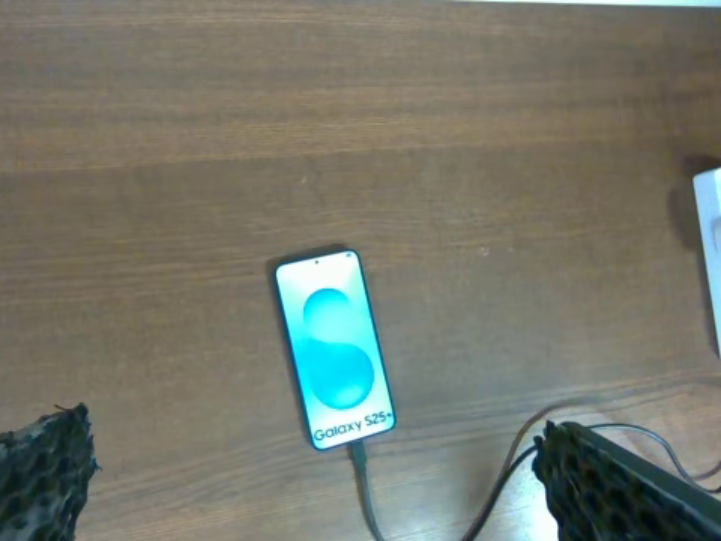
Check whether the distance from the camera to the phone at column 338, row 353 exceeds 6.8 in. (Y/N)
Y

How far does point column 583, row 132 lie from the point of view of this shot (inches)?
20.5 in

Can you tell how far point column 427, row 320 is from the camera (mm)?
448 mm

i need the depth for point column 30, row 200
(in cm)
36.0 cm

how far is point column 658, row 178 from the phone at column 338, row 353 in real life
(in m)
0.401 m

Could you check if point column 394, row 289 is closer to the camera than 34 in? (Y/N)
Y

